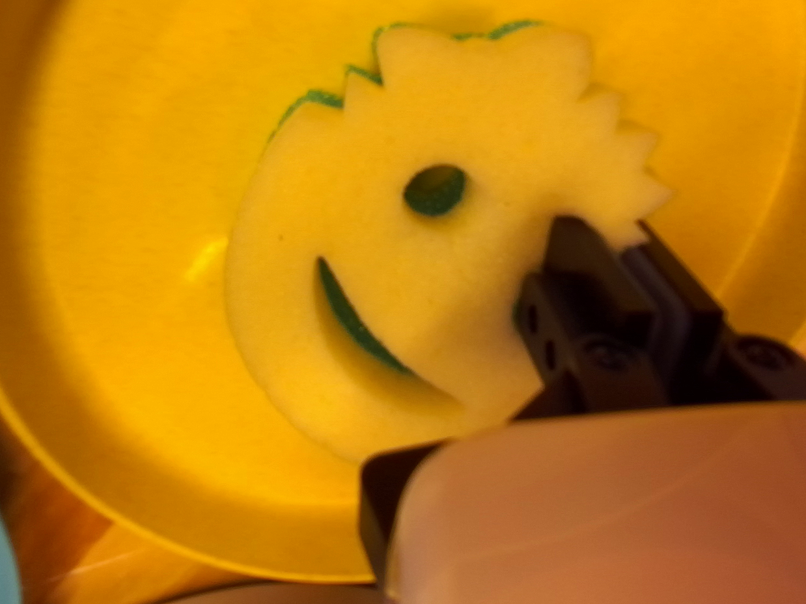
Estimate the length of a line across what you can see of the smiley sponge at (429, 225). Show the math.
Physical span: about 10.3 cm
Edge pixels: (293, 424), (565, 30)
Apparent span = sqrt((565 - 293)^2 + (424 - 30)^2) = 479 px
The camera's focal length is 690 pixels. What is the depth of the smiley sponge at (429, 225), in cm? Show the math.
Distance from the camera = focal length * physical span / apparent span = 690 * 10.3 / 479 = 14.8 cm
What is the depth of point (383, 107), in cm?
14.1
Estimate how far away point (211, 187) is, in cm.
17.7
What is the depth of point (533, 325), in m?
0.145
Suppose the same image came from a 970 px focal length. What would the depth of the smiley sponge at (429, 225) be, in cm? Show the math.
Distance from the camera = focal length * physical span / apparent span = 970 * 10.3 / 479 = 20.9 cm
